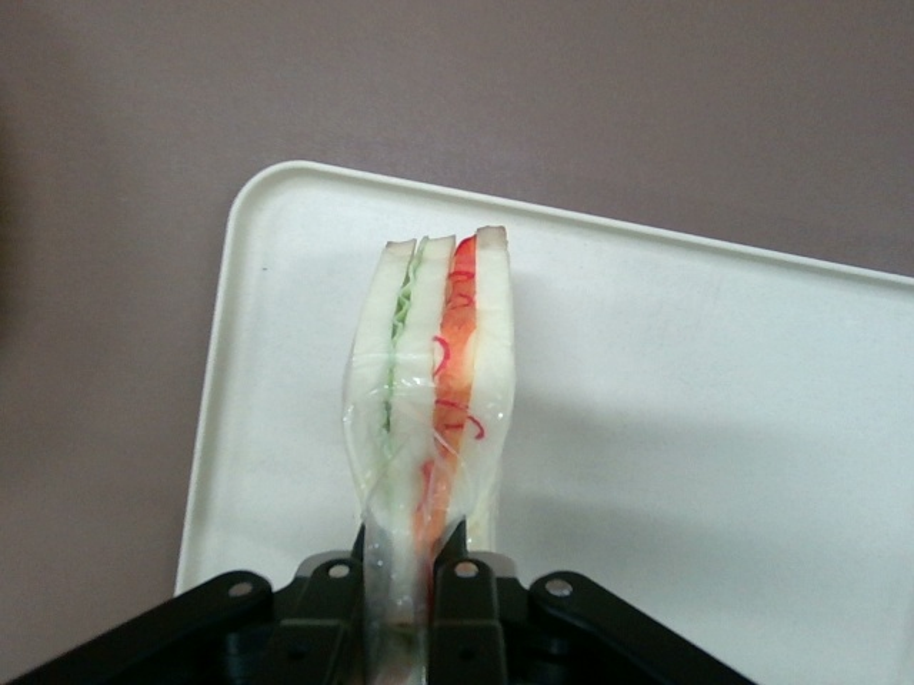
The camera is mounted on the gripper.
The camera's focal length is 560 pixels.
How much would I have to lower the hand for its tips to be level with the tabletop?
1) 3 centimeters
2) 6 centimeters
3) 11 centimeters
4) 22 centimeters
3
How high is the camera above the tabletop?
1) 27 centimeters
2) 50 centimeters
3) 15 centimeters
1
